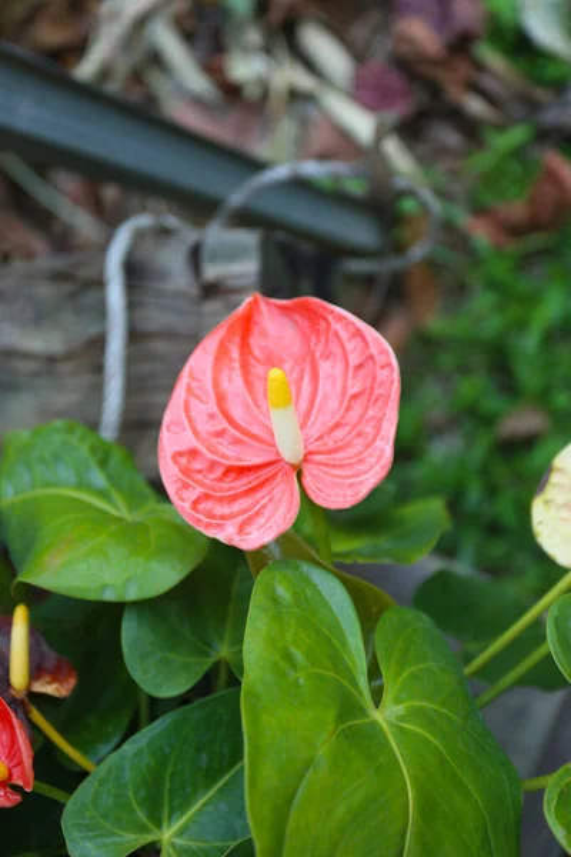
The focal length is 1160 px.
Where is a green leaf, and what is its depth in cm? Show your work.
Pixel: (357, 742)
Opposite edges: (251, 599), (474, 856)
Apparent size = sqrt((474 - 251)**2 + (856 - 599)**2) = 340 px
Physical size ~ 11.6 cm
Distance from the camera = focal length * physical size / apparent size = 1160 * 11.6 / 340 = 39.6 cm
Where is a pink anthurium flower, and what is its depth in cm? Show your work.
Pixel: (279, 417)
Opposite edges: (182, 514), (370, 329)
Apparent size = sqrt((370 - 182)**2 + (514 - 329)**2) = 264 px
Physical size ~ 10.5 cm
Distance from the camera = focal length * physical size / apparent size = 1160 * 10.5 / 264 = 46.1 cm
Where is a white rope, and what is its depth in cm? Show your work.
Pixel: (122, 317)
Opposite edges: (104, 437), (136, 214)
Apparent size = sqrt((136 - 104)**2 + (437 - 214)**2) = 225 px
Physical size ~ 13.8 cm
Distance from the camera = focal length * physical size / apparent size = 1160 * 13.8 / 225 = 71.1 cm
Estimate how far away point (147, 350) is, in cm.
77.0
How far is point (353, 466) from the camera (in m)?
0.444
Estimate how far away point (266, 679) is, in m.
0.390
